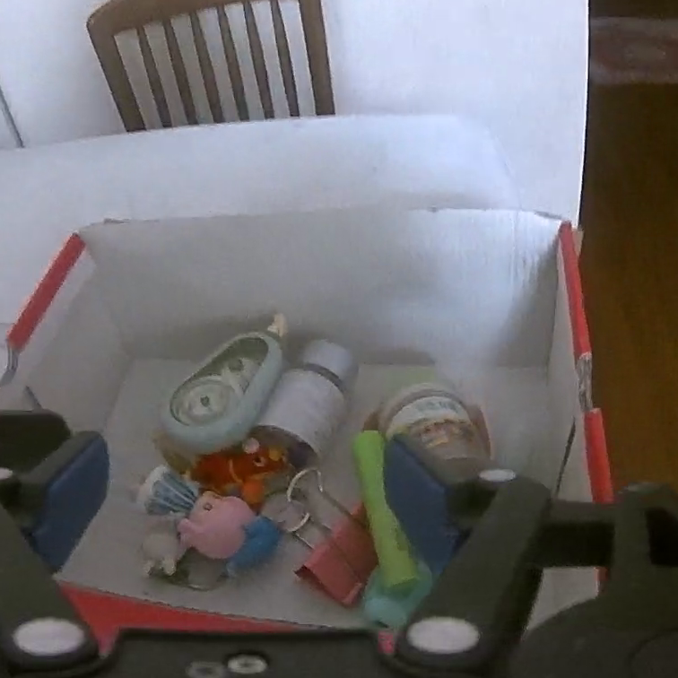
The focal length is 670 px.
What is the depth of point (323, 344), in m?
0.372
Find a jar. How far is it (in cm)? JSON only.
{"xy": [306, 412], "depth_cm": 33.7}
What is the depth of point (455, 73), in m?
1.245
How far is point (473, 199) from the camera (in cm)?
50.8
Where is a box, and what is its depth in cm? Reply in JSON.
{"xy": [475, 298], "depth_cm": 35.3}
